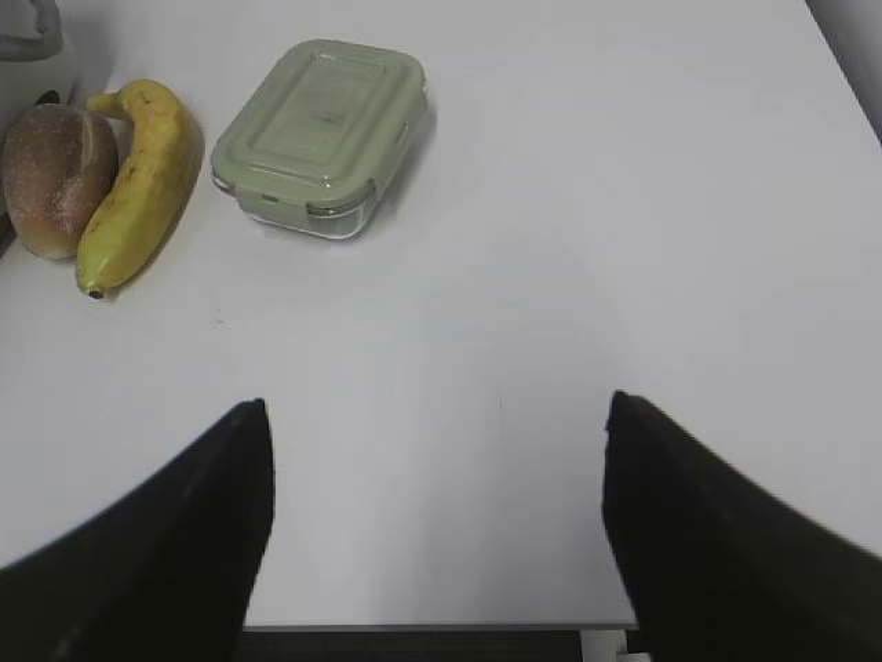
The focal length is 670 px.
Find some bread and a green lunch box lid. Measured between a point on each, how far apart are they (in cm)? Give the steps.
Bread: pixel (59, 164), depth ≈ 40.8 cm
Green lunch box lid: pixel (320, 138), depth ≈ 40.1 cm
Offset across the image ≈ 15.7 cm
Depth offset = 40.8 − 40.1 = 0.7 cm
Distance = √(offset across the image² + depth offset²) = √(15.7² + 0.7²) = 15.7 cm
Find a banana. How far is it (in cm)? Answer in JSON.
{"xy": [127, 228], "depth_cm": 40.5}
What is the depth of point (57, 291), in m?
0.422
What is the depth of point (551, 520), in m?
0.327
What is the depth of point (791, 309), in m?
0.386
